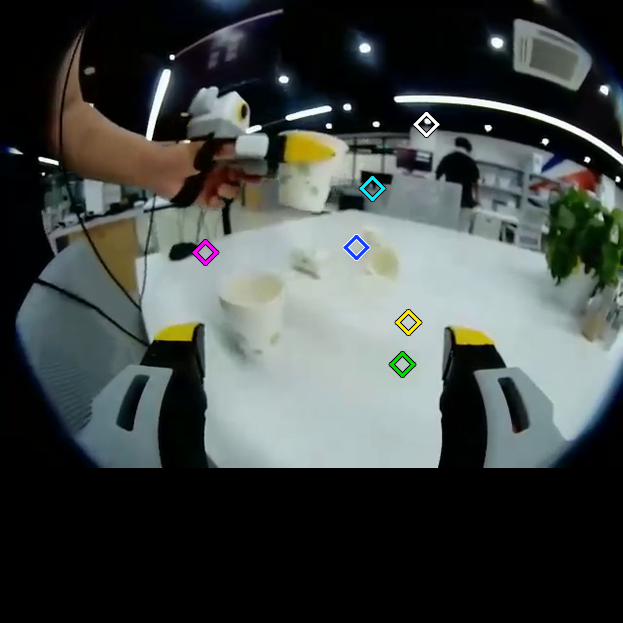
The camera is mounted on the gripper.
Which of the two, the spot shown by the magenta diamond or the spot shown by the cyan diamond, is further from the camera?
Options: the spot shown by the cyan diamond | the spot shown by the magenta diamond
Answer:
the spot shown by the cyan diamond
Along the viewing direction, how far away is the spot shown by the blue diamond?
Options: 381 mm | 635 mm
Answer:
635 mm
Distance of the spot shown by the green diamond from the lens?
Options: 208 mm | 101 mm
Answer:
208 mm
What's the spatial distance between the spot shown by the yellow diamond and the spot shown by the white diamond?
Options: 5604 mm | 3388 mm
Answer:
5604 mm
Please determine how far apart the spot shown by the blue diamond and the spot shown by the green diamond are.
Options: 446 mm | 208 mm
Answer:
446 mm
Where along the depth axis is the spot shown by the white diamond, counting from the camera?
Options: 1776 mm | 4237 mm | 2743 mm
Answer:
4237 mm
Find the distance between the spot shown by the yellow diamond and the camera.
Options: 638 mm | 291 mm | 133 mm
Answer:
291 mm
